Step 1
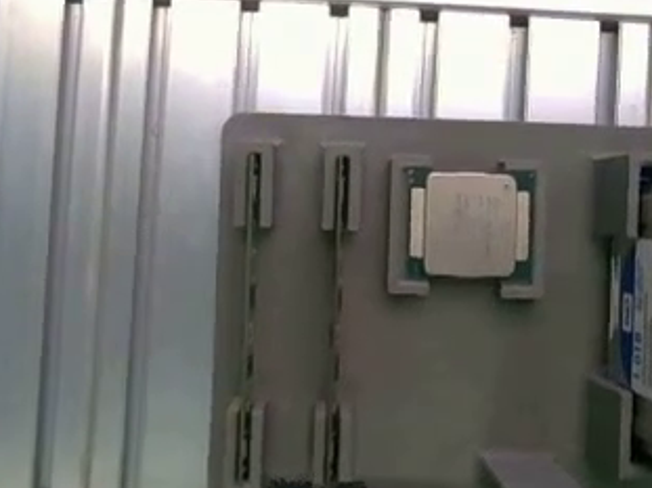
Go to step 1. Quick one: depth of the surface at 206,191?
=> 36.1 cm.
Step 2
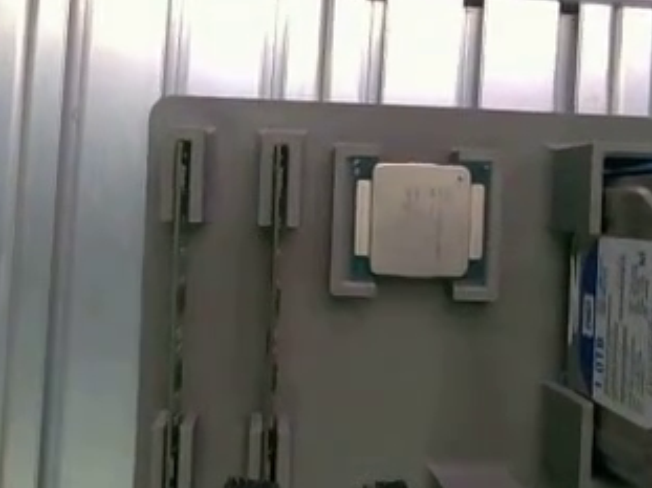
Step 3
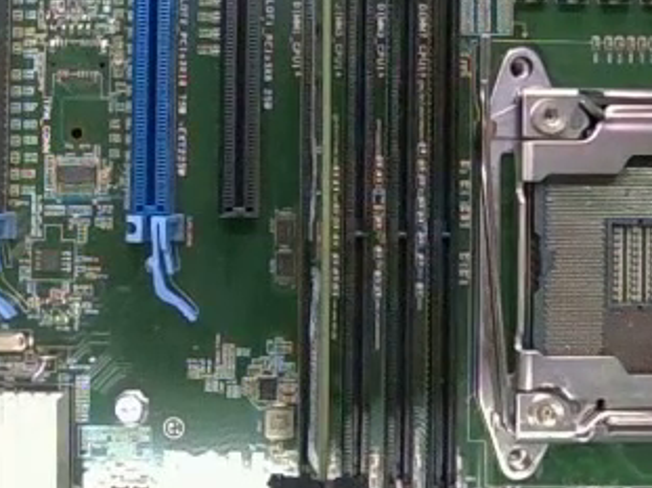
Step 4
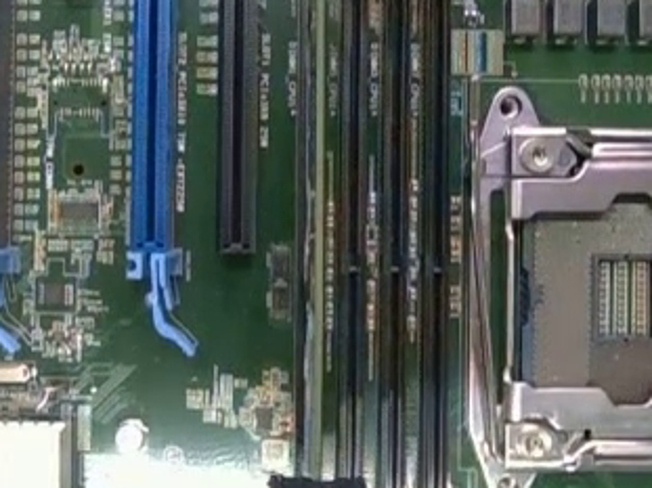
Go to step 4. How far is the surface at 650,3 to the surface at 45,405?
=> I'd say 17.8 cm.
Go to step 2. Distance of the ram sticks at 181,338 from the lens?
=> Maybe 32.0 cm.
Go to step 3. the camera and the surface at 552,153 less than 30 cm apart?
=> yes
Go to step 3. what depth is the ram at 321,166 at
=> The camera is 19.8 cm from the ram at 321,166.
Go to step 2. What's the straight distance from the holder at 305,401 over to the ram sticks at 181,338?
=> About 5.4 cm.
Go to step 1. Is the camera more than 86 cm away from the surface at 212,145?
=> no
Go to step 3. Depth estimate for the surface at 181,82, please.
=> The camera is 19.6 cm from the surface at 181,82.
